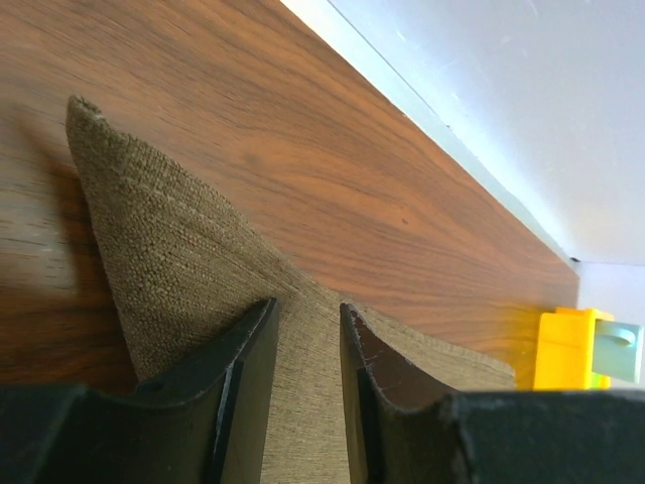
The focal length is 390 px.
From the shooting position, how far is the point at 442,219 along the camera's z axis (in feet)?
0.895

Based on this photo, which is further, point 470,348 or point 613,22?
point 470,348

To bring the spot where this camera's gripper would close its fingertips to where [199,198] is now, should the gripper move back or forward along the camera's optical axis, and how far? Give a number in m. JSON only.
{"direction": "back", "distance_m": 0.030}

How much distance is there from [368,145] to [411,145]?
4.6 centimetres

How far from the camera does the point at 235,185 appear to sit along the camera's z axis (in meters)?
0.139

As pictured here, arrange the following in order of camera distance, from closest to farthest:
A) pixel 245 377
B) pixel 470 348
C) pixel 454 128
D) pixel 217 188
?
pixel 245 377
pixel 217 188
pixel 454 128
pixel 470 348

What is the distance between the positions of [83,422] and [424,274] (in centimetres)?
23.6

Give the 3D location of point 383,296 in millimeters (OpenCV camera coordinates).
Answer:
(30, 29, 218)

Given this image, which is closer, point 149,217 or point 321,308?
point 149,217

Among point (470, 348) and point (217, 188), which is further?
point (470, 348)

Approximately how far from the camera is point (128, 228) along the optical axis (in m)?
0.102

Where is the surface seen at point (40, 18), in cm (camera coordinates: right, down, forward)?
(-6.9, -5.4, 9.3)

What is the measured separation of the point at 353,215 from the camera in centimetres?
19.3

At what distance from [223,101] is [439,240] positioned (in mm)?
184

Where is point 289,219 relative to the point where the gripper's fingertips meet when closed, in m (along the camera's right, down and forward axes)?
(-0.008, -0.035, 0.011)

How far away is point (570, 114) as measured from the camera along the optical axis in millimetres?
262

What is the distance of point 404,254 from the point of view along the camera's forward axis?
234 mm

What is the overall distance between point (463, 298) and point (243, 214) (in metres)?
0.225

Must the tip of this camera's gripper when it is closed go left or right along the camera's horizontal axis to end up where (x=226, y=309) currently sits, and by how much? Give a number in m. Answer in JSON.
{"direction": "left", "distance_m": 0.027}

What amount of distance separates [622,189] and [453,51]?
0.971 ft

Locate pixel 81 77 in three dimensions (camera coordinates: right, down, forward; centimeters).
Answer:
(-6.4, -4.3, 10.0)

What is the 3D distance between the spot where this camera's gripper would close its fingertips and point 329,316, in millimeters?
37

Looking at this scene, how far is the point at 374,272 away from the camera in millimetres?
210

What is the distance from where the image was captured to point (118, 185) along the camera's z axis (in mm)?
99

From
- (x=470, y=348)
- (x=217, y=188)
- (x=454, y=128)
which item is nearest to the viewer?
(x=217, y=188)

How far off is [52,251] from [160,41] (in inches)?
2.64

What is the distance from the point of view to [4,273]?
0.090 meters
